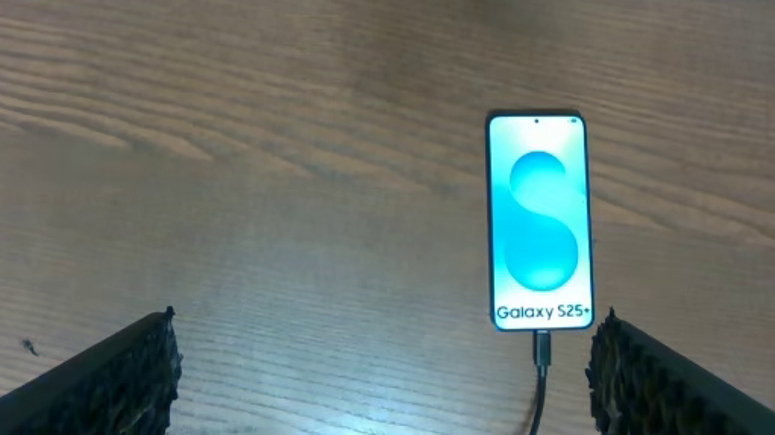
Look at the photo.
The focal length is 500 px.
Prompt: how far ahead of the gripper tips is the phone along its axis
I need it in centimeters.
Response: 23.9

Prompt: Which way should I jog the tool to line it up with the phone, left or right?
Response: right

